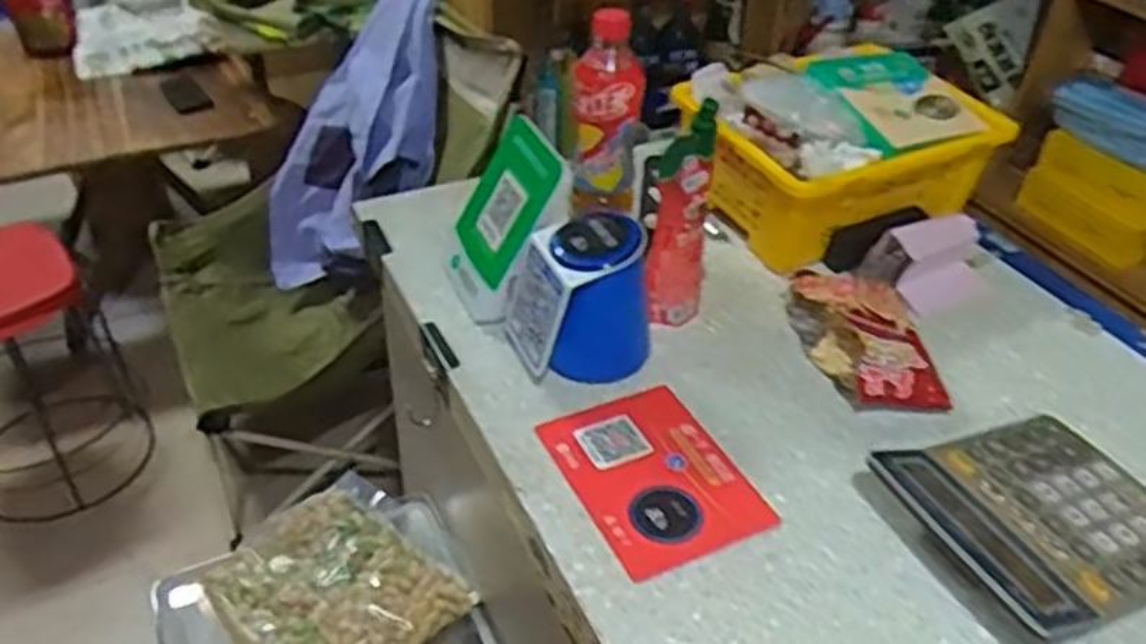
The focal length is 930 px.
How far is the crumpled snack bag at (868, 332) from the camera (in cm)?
78.1
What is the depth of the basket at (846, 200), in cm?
93.9
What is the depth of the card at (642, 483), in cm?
68.0
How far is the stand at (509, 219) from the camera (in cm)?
81.4
